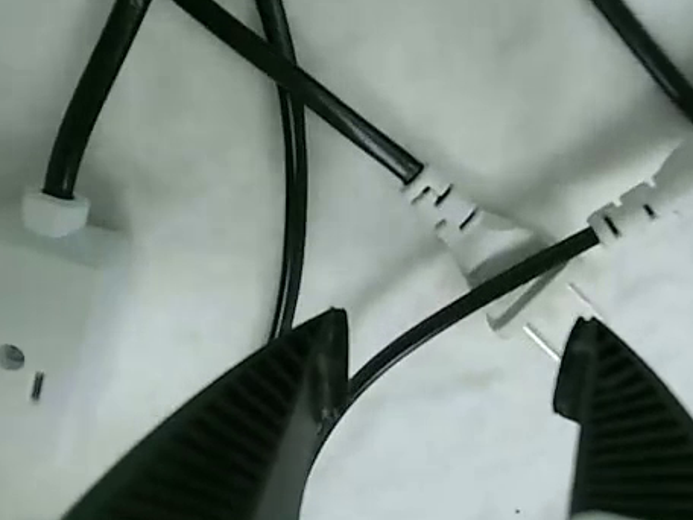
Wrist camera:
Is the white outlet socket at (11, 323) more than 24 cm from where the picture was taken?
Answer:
no
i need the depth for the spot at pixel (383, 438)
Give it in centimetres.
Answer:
approx. 17 cm
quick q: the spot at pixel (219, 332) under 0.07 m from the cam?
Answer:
no
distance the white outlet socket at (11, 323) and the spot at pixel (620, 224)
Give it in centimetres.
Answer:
approx. 12 cm
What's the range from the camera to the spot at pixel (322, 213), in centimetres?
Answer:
approx. 15 cm
